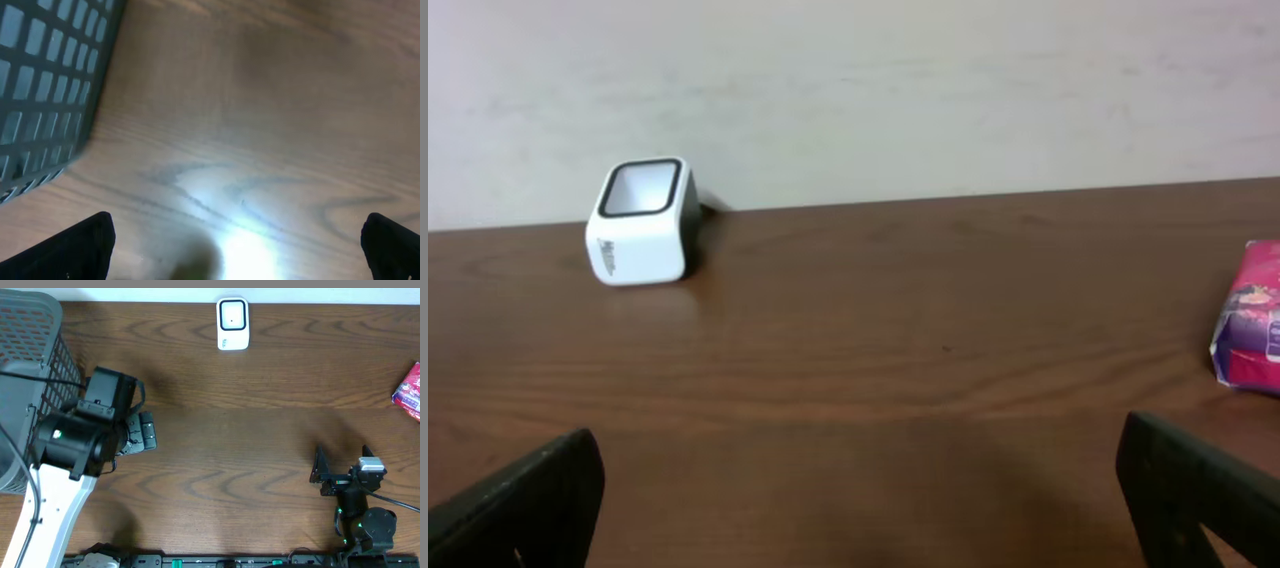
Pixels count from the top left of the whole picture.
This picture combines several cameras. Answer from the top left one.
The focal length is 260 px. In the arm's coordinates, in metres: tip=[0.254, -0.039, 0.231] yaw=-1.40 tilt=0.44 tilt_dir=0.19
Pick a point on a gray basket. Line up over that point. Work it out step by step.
Gray basket: pixel (32, 86)
Going straight down, the gripper lands at: (237, 158)
Gap right in the image ≈ -0.165 m
Gap up in the image ≈ 0.070 m
Image right, in the arm's axes = (cos(yaw), sin(yaw)) = (cos(-1.40), sin(-1.40)) = (0.170, -0.985)
Image up, in the arm's axes = (-sin(yaw), cos(yaw)) = (0.985, 0.170)
Move = gap right × image right + gap up × image up = -0.165 × (0.170, -0.985) + 0.070 × (0.985, 0.170) = (0.041, 0.174) m
Target = tip + move = (0.254, -0.039) + (0.041, 0.174) = (0.295, 0.135) m
Distance to move = √(0.041² + 0.174²) = 0.179 m
Lined up before moving (within 0.02 m)? 0.179 ≥ 0.02, so no
